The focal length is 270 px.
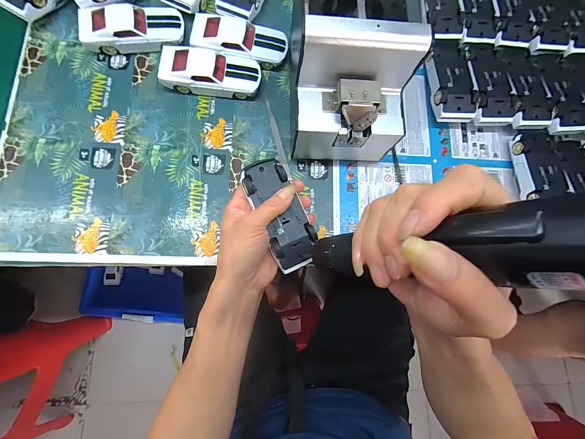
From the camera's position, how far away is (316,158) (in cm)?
37.7

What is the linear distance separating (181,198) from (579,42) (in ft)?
2.044

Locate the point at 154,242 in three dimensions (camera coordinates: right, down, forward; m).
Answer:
(-0.172, 0.029, 0.339)

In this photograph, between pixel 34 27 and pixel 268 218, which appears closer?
pixel 268 218

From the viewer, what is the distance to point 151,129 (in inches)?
14.32

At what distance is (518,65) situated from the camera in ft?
1.293

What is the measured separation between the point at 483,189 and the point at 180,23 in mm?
432

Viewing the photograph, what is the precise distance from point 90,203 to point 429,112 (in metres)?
0.478

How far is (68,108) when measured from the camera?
360mm

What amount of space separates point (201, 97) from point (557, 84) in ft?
1.680

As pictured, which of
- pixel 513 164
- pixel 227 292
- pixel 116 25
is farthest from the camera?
pixel 513 164

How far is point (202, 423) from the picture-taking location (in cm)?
28.3

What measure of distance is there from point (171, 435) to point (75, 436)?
3.292 feet

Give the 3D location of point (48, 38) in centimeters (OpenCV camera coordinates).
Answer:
(-33.3, -24.8, 37.2)

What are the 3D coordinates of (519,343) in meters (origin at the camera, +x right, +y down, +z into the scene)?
(0.614, 0.335, 0.731)

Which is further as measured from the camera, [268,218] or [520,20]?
[520,20]

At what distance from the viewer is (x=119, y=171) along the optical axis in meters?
0.351

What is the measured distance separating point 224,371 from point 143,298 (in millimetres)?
904

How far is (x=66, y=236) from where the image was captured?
0.330 metres

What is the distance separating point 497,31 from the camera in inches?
15.96

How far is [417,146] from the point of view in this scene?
391 millimetres

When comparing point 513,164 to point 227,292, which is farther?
point 513,164

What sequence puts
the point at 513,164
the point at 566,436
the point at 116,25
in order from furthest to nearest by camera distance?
the point at 566,436 > the point at 513,164 > the point at 116,25
